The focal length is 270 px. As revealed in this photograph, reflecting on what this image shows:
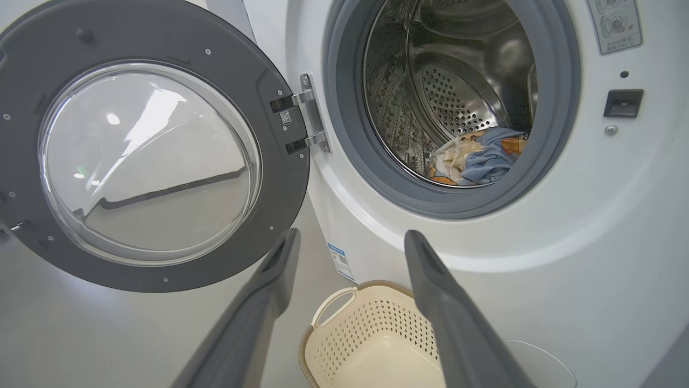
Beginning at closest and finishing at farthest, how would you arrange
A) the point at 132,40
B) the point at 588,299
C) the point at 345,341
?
1. the point at 588,299
2. the point at 132,40
3. the point at 345,341

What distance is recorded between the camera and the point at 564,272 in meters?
0.269

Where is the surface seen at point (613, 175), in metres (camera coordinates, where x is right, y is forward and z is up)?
(0.226, 0.214, 0.016)

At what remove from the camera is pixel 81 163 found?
31.2 cm

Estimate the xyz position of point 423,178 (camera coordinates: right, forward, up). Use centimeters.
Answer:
(13.9, 46.5, 2.8)

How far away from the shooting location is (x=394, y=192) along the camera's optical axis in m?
0.424

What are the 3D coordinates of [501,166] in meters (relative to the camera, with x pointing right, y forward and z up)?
(0.220, 0.368, 0.040)

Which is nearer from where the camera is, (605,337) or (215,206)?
(605,337)

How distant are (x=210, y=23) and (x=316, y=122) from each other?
201mm

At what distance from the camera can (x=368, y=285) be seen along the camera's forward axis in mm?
505

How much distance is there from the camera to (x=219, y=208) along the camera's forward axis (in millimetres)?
423

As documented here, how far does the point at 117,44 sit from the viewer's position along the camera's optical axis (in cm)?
30.3

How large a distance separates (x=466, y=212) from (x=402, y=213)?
4.28 inches

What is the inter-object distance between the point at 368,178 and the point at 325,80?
167mm

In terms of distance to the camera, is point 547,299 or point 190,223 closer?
point 547,299

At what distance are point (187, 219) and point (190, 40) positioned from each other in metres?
0.251

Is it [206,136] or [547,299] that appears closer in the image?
[547,299]

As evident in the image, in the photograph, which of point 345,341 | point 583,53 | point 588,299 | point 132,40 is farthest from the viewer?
point 345,341

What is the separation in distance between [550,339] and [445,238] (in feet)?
0.572

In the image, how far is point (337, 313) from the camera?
1.587ft

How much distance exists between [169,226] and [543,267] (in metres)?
0.492

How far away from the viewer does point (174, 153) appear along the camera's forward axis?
357 millimetres

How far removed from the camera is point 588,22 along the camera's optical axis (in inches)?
7.12
